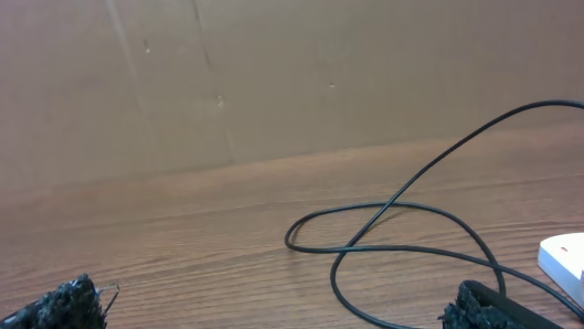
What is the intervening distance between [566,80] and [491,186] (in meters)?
0.27

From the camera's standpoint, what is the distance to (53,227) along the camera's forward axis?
55.4cm

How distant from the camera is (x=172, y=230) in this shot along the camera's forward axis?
0.49m

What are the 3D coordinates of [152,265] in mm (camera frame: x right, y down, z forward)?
(-168, 122, 425)

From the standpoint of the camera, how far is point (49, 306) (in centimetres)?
7.2

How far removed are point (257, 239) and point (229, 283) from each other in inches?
3.00

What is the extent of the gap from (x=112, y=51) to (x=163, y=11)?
11.6 cm

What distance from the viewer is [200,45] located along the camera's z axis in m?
0.58

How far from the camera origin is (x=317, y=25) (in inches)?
22.08

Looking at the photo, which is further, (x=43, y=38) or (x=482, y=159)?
(x=43, y=38)

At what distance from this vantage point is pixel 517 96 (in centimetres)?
58.6

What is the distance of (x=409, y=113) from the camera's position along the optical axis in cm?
60.8

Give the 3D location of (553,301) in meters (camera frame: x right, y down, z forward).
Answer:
(0.212, 0.112, 0.293)

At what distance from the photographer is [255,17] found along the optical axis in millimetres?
561

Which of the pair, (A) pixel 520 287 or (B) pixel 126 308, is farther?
(B) pixel 126 308

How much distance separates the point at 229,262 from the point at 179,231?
4.50 inches

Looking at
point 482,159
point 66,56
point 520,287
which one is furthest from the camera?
point 66,56

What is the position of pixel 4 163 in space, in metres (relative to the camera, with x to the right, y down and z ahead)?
(-0.574, -0.001, 0.694)

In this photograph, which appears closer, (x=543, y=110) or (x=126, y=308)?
(x=126, y=308)

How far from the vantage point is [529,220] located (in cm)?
38.9

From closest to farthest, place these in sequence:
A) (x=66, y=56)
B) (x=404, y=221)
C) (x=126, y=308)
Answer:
(x=126, y=308) < (x=404, y=221) < (x=66, y=56)

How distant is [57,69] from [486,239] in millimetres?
698

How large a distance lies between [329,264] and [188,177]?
1.176 ft
